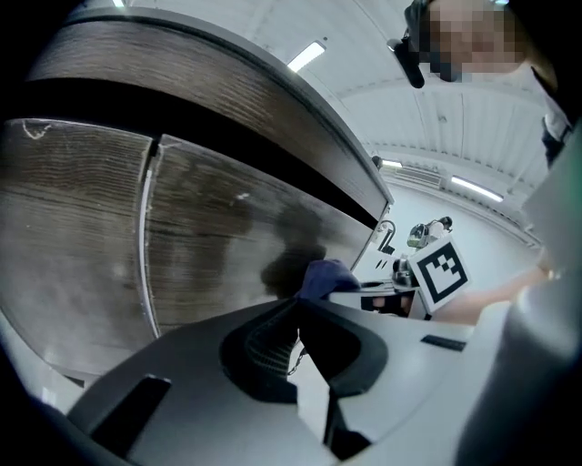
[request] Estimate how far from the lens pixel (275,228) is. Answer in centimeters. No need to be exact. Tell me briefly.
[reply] The distance between the lens and pixel (275,228) is 15 cm.
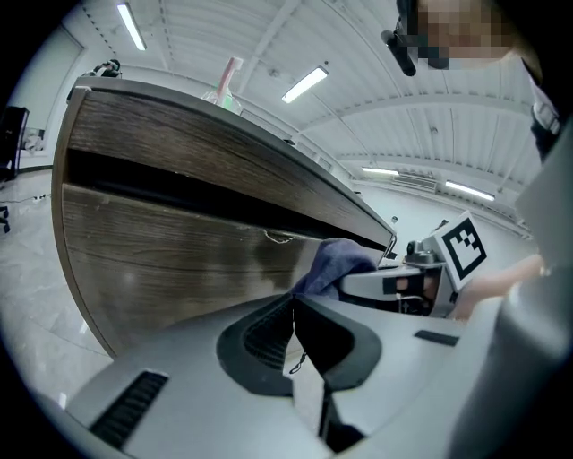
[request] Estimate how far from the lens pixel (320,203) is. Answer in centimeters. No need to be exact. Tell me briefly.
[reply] The distance between the lens and pixel (320,203) is 18 cm.
